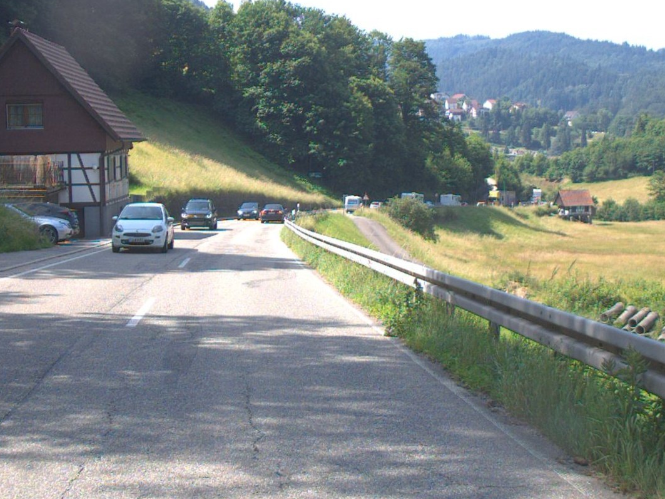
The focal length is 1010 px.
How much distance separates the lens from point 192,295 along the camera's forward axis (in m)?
17.2

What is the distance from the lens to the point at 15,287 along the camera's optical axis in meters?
18.0

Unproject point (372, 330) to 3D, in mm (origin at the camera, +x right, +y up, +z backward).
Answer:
(496, -969, -12878)

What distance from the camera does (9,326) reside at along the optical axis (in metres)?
12.5

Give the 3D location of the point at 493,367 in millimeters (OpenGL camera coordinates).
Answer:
(1415, -987, -9093)

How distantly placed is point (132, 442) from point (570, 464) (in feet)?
9.11

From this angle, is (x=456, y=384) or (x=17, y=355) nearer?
(x=456, y=384)

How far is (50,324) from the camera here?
1285 cm

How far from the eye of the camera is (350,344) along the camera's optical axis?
454 inches

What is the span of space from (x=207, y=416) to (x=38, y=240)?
25766mm

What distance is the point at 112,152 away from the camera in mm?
42478

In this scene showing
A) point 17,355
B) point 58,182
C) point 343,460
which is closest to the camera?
point 343,460

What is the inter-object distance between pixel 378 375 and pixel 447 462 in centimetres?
313

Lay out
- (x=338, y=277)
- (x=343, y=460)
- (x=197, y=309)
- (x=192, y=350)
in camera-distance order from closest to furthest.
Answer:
(x=343, y=460), (x=192, y=350), (x=197, y=309), (x=338, y=277)

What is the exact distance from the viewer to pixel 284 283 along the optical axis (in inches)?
787

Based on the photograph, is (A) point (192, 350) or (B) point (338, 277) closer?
(A) point (192, 350)

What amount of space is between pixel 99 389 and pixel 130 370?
926mm

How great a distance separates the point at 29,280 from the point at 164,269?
14.5 ft

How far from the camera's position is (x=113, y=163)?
4511 centimetres

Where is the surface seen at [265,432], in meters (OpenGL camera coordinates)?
(-0.47, -1.21, -7.02)

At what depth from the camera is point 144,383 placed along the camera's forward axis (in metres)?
8.74

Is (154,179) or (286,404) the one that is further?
(154,179)

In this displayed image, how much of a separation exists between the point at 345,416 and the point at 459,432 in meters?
0.90
